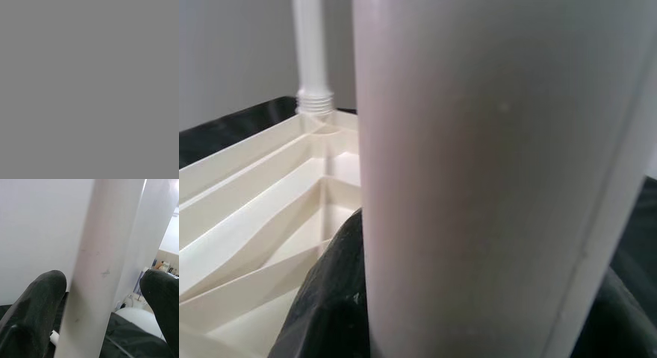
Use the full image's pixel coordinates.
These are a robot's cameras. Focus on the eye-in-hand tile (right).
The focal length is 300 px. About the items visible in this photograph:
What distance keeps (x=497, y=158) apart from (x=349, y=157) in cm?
32.5

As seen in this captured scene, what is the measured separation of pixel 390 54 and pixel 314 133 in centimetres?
35.4

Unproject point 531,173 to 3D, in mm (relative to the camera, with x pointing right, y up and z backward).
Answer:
(18, 0, -48)

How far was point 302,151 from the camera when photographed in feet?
1.144

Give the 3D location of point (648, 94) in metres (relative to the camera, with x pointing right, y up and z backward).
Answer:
(0.036, 0.012, -0.046)

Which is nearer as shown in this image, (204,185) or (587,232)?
(587,232)

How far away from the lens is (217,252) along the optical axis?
217 mm

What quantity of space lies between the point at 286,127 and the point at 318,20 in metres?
0.138

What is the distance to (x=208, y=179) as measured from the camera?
10.94 inches

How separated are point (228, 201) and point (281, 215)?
0.163ft

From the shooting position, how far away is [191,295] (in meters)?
0.185

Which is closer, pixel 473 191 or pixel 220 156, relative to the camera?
pixel 473 191

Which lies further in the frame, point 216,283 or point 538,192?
point 216,283

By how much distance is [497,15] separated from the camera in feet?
0.131

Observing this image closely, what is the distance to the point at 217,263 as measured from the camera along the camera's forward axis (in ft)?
0.687

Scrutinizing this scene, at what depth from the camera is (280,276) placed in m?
0.207

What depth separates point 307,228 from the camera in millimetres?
256
